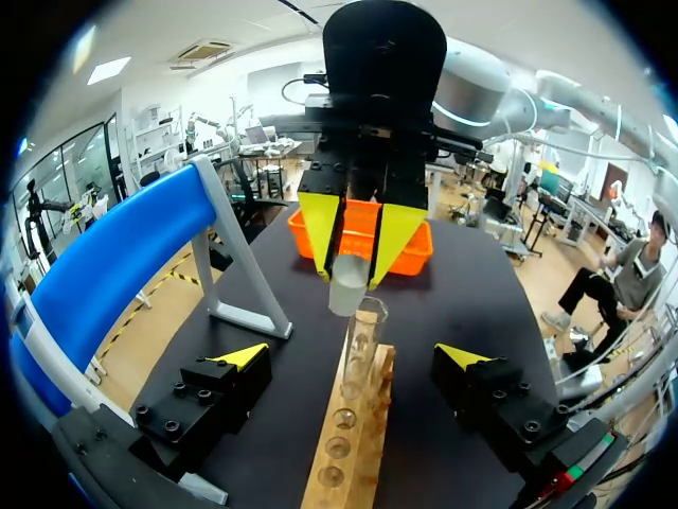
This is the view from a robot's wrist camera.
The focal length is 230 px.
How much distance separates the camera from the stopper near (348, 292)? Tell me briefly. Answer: Approximately 4.0 inches.
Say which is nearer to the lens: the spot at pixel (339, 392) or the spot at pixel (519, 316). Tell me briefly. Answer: Looks like the spot at pixel (339, 392).
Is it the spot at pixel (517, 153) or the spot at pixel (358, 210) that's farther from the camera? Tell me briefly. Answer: The more distant is the spot at pixel (517, 153).
